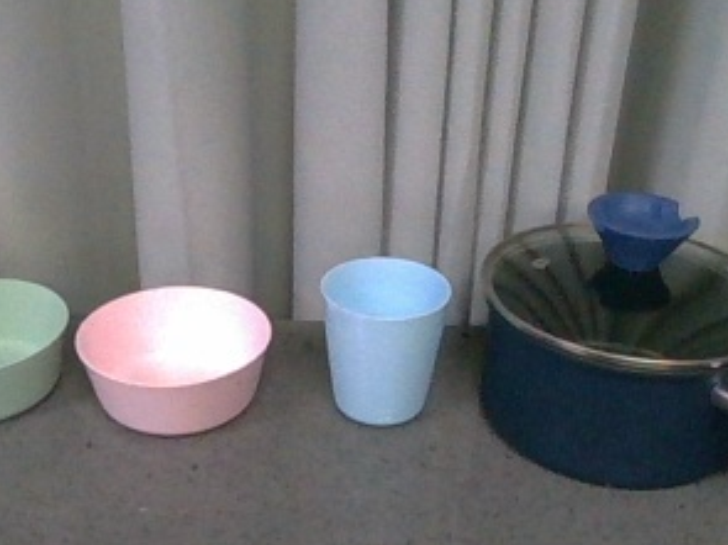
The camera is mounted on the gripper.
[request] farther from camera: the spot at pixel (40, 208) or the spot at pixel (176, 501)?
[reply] the spot at pixel (40, 208)
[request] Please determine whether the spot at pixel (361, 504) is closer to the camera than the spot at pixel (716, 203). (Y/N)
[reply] Y
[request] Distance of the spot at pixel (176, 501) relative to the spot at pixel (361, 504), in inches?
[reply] 3.9 inches
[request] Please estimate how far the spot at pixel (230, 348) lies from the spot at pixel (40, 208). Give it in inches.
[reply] 6.6 inches
